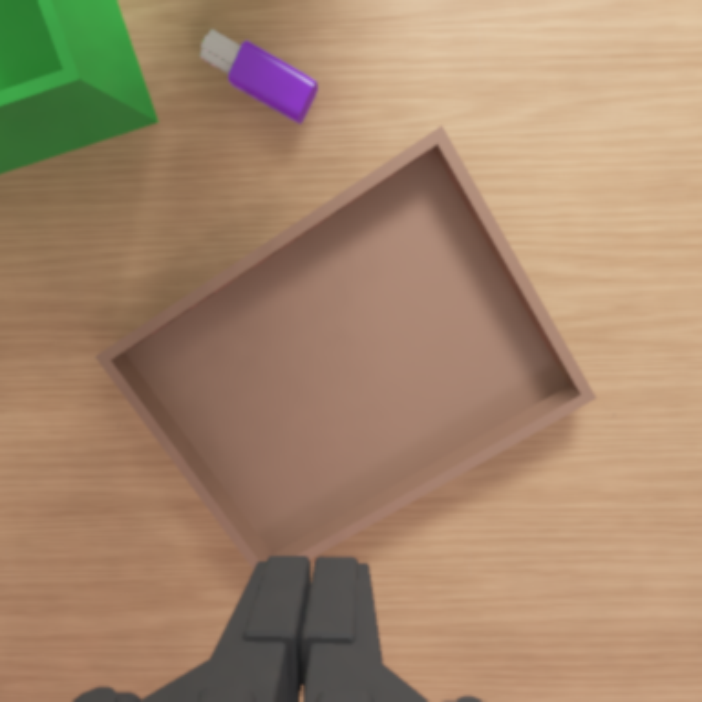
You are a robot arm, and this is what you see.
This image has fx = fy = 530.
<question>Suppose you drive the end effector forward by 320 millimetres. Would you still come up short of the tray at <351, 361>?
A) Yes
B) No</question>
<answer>B) No</answer>
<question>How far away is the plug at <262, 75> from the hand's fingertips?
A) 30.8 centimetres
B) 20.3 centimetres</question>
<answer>B) 20.3 centimetres</answer>
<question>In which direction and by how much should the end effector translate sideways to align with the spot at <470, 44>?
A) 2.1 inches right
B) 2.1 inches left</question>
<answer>A) 2.1 inches right</answer>
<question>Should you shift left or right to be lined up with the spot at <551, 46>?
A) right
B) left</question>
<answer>A) right</answer>
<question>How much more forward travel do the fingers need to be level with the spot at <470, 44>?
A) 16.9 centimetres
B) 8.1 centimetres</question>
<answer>A) 16.9 centimetres</answer>
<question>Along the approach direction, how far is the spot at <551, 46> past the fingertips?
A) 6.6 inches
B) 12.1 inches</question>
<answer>A) 6.6 inches</answer>
